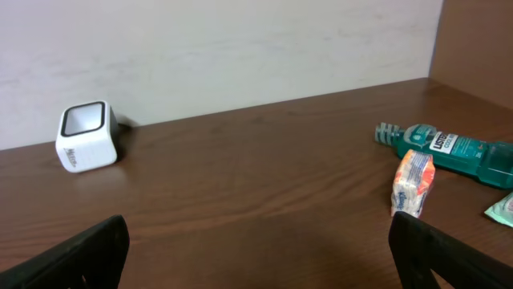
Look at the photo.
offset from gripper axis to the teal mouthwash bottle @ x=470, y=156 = 0.276 m to the right, then 0.082 m down
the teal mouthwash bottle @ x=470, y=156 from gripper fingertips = 0.365 m
